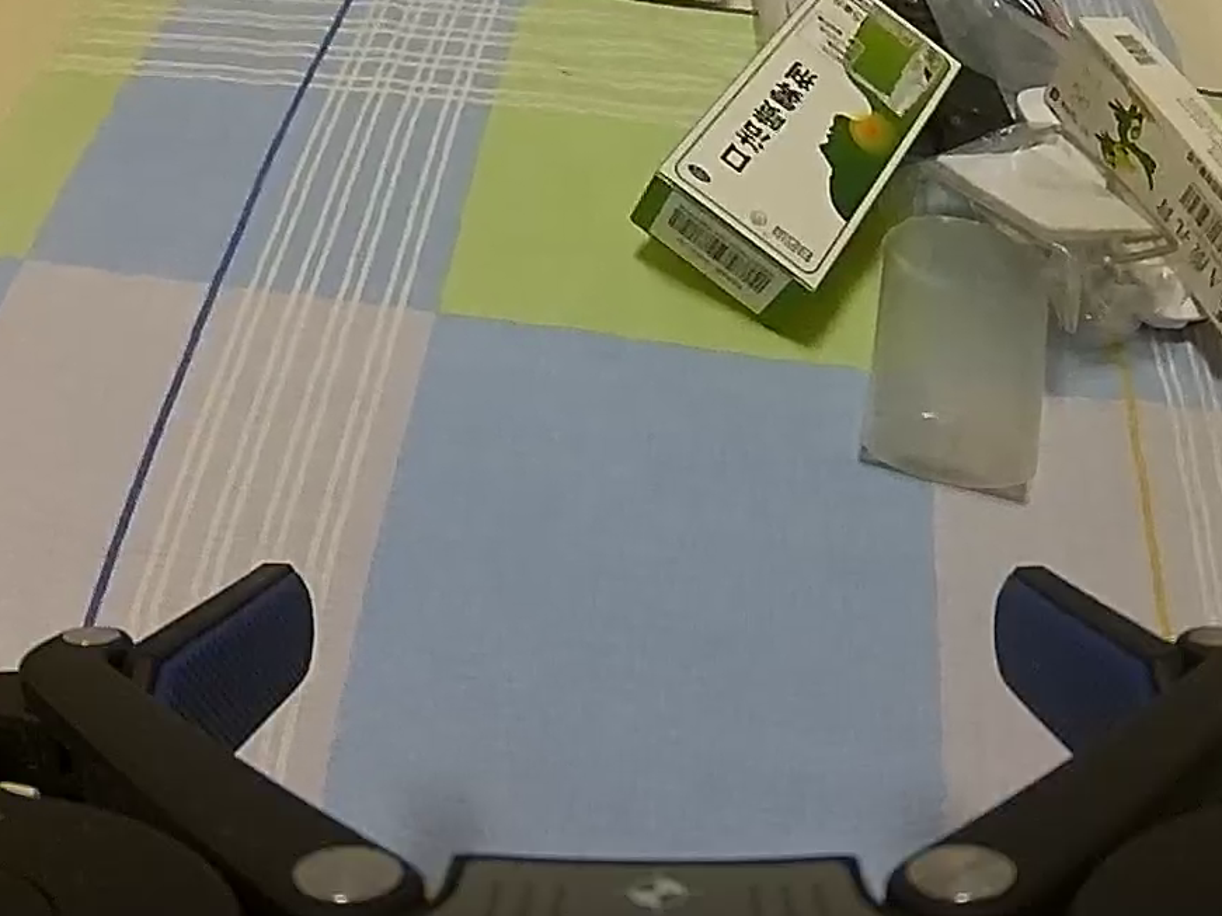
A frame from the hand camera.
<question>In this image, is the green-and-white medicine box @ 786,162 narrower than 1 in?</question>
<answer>no</answer>
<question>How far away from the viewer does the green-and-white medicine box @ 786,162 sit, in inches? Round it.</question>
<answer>12</answer>
